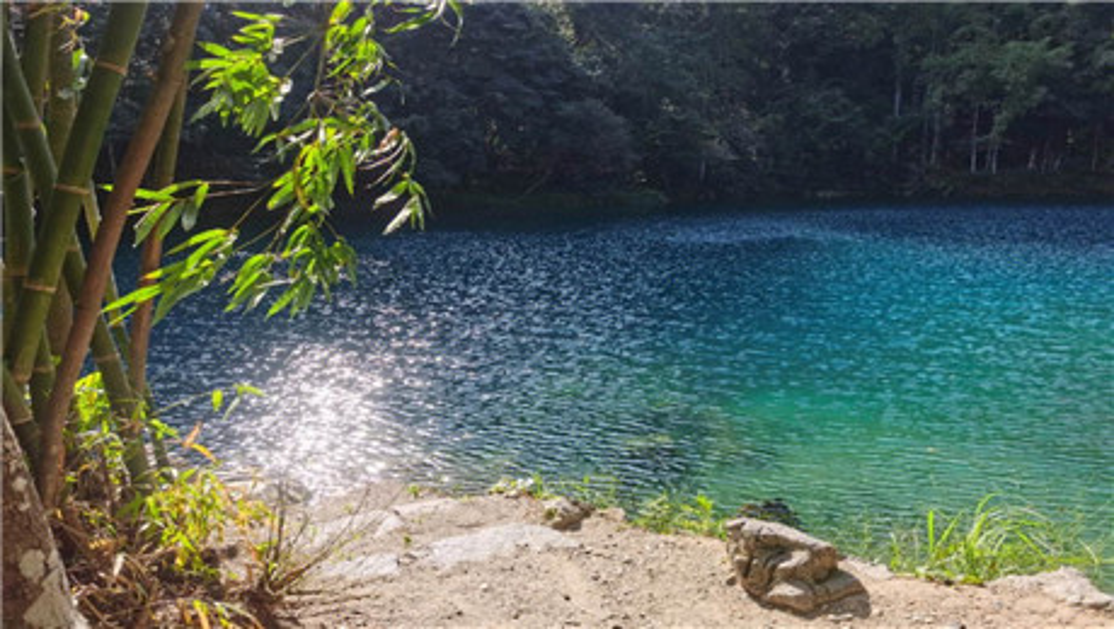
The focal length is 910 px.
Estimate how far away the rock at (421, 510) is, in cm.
474.6
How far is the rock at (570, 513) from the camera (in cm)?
455.3
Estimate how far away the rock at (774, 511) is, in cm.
565.6
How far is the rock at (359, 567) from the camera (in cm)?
331.8
